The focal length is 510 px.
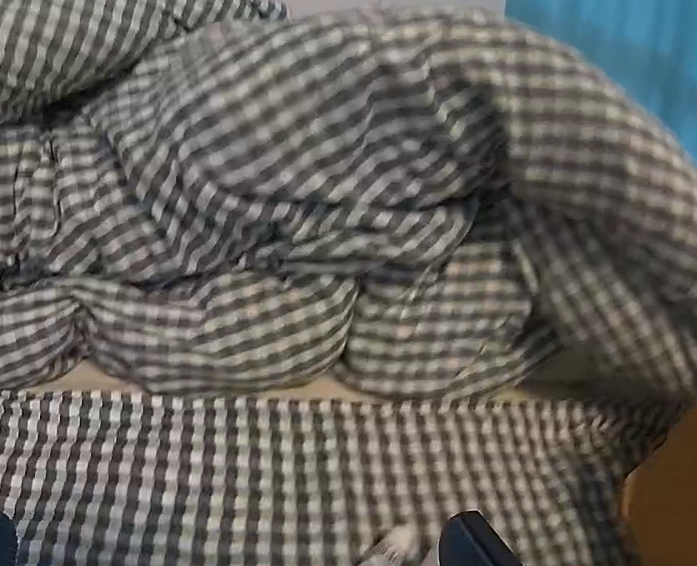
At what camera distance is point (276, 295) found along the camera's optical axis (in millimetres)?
445

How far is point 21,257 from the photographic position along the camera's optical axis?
40.7 cm

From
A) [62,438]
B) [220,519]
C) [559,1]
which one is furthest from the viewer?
[559,1]

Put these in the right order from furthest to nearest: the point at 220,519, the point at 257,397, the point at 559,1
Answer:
the point at 559,1, the point at 257,397, the point at 220,519

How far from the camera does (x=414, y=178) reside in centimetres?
41.2

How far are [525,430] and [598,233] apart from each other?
0.195m

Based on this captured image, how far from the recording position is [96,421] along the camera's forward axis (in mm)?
391

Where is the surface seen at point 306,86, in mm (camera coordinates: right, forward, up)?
(-24, 354, 142)

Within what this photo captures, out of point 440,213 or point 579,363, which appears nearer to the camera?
point 440,213

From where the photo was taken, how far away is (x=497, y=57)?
346mm

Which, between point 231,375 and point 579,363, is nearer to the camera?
point 231,375

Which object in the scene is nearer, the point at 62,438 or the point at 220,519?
the point at 220,519

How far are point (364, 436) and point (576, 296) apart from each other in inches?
8.75

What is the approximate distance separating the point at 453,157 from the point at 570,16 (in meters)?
1.247

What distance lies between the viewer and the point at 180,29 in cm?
43.4

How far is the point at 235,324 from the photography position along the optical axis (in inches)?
17.21

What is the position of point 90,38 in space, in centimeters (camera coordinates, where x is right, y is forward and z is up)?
(-20.2, 36.5, 21.9)

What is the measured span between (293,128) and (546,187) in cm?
19.9

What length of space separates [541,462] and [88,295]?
0.438 meters

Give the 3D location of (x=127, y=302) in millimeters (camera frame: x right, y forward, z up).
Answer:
(-190, 419, -14)

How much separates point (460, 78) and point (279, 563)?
1.205 feet

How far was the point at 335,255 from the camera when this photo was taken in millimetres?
412

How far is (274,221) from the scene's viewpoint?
40.9cm
